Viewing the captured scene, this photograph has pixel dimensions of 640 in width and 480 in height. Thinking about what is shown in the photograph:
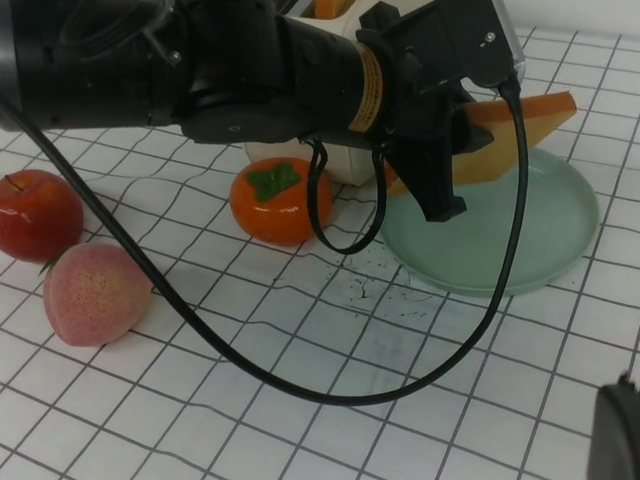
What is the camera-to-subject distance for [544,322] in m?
0.518

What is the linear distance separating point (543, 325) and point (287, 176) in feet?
0.794

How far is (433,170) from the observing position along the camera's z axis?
0.432 m

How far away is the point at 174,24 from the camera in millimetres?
320

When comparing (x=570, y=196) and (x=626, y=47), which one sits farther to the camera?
(x=626, y=47)

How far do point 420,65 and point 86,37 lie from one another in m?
0.189

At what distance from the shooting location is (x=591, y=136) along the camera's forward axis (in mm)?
658

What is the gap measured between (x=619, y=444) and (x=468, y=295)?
1.522 feet

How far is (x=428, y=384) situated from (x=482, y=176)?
6.38 inches

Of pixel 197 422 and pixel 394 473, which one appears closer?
pixel 394 473

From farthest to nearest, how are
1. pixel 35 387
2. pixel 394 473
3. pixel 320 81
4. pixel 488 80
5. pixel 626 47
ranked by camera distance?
pixel 626 47
pixel 35 387
pixel 394 473
pixel 488 80
pixel 320 81

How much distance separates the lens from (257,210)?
1.915 ft

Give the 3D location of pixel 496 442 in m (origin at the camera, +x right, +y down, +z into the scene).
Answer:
(0.117, 0.135, 0.455)

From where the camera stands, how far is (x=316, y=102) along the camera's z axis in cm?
36.8

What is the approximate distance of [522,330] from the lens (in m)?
0.515

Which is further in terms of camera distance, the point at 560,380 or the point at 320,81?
the point at 560,380

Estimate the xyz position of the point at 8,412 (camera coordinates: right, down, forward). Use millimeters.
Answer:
(-234, 131, 542)

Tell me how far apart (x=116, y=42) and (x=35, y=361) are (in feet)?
1.138

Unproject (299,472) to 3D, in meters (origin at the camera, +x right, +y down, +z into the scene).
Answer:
(-0.014, 0.156, 0.466)

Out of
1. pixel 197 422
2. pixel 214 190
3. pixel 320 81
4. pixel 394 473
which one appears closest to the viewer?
pixel 320 81

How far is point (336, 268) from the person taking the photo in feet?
1.942

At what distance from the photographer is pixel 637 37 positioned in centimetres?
76.1

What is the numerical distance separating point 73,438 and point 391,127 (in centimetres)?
32.1
